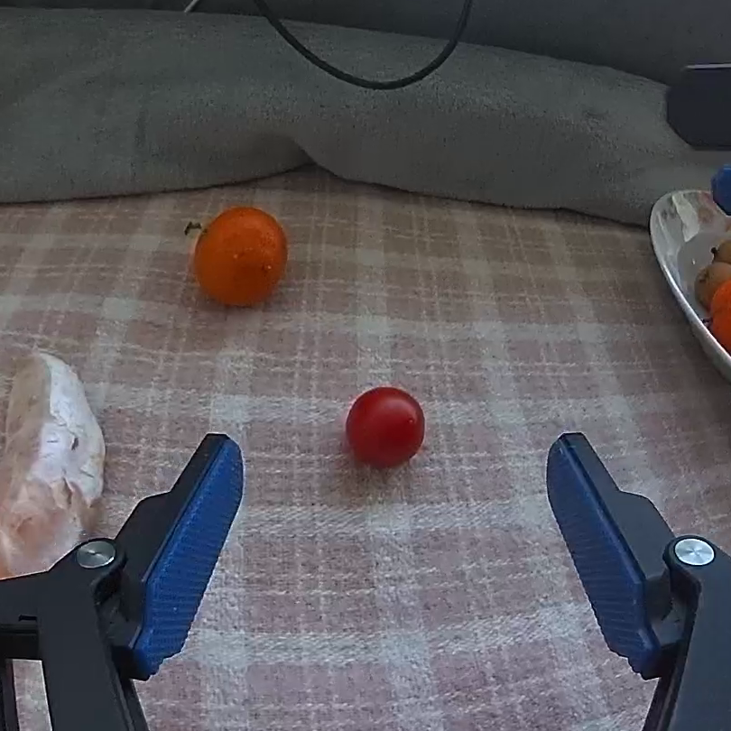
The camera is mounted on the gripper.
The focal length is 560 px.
<question>how wide would u say the mandarin near column 239, row 255 is
Use a full sentence.</question>
<answer>The physical width of the mandarin near column 239, row 255 comes out to 0.034 m.</answer>
<question>Would you mind estimating how wide the cherry tomato near column 386, row 427 is? Use a full sentence.</question>
<answer>The width across the cherry tomato near column 386, row 427 works out to 0.024 m.</answer>
<question>Work out how far the mandarin near column 239, row 255 is from the camera's viewpoint. Use a full sentence.</question>
<answer>From the viewpoint of this photo, the mandarin near column 239, row 255 is 0.187 m away.</answer>
<question>What depth does the camera see the cherry tomato near column 386, row 427 at? Use a full sentence.</question>
<answer>The estimated depth of the cherry tomato near column 386, row 427 from the camera is 0.160 m.</answer>
<question>Depth to the checked cloth near column 406, row 644, please. Use a full sentence.</question>
<answer>The photo places the checked cloth near column 406, row 644 at a depth of 0.130 m.</answer>
